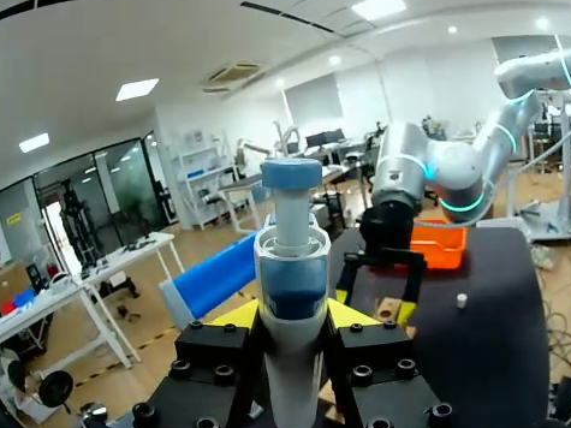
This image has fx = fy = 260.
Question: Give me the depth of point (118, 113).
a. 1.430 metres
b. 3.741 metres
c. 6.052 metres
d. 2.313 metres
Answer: b. 3.741 metres

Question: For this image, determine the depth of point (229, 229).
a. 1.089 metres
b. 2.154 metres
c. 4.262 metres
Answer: c. 4.262 metres

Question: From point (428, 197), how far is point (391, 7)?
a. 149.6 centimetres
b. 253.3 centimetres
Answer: b. 253.3 centimetres

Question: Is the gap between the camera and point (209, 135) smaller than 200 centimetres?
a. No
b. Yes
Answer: a. No

